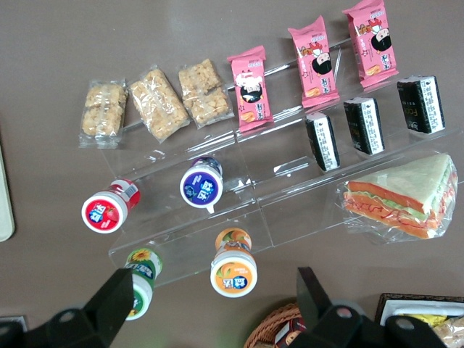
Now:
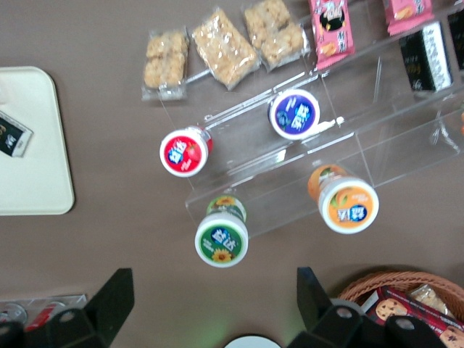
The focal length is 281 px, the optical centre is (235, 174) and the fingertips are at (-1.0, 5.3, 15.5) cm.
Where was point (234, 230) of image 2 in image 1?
[136, 292]
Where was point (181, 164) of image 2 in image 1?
[101, 223]
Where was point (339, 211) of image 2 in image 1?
[224, 280]
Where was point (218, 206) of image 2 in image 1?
[132, 262]
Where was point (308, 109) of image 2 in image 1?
[212, 185]
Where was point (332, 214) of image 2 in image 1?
[218, 282]
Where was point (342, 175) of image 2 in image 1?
[233, 246]
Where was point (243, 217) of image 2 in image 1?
[156, 271]
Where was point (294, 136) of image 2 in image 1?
[200, 206]
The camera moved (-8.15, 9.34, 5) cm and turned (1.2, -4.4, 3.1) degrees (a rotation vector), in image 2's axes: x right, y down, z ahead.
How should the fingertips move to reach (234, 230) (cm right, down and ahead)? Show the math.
In image 1: (136, 292)
Lens distortion: small
Without the rotation = (136, 292) rotated by (-1.2, 4.4, -3.1) degrees = (165, 301)
Disparity in y = 301 - 230 = 71 px
Pixels from centre = 301 - 174 = 127 px
Depth = (focal length × move down - pixels from centre × move ahead) / disparity = (281 × 9.34 - 127 × 5) / 71 = (2624.54 - 635) / 71 = 1989.54 / 71 = 28.0 cm
Right of the camera = (x - centre x) × depth / focal length = (234 - 235) × 28.0 / 281 = -0.1 cm
Down from the camera = (y - centre y) × depth / focal length = (230 - 174) × 28.0 / 281 = 5.6 cm
Offset = (right, down, depth) - fingertips = (-0.1, 5.6, 28.0) - (-1.0, 5.3, 15.5) = (0.9, 0.3, 12.5) cm
Between the fingers? no
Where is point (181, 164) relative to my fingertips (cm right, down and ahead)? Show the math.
In image 1: (101, 223)
Lens distortion: small
Without the rotation = (101, 223) rotated by (-1.2, 4.4, -3.1) degrees = (129, 234)
Disparity in y = 234 - 164 = 70 px
Pixels from centre = 234 - 174 = 60 px
Depth = (focal length × move down - pixels from centre × move ahead) / disparity = (281 × 9.34 - 60 × 5) / 70 = (2624.54 - 300) / 70 = 2324.54 / 70 = 33.2 cm
Right of the camera = (x - centre x) × depth / focal length = (181 - 235) × 33.2 / 281 = -6.4 cm
Down from the camera = (y - centre y) × depth / focal length = (164 - 174) × 33.2 / 281 = -1.2 cm
Offset = (right, down, depth) - fingertips = (-6.4, -1.2, 33.2) - (-1.0, 5.3, 15.5) = (-5.4, -6.5, 17.7) cm
Between the fingers? no
